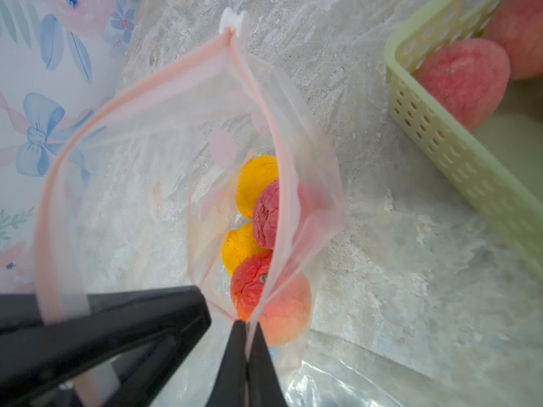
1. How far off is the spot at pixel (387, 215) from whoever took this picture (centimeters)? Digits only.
24
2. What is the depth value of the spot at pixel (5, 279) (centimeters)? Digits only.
39
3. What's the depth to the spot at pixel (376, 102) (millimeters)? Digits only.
260
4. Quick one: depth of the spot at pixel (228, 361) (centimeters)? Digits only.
7
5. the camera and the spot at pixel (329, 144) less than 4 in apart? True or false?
False.
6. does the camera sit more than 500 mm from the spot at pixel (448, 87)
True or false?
False.
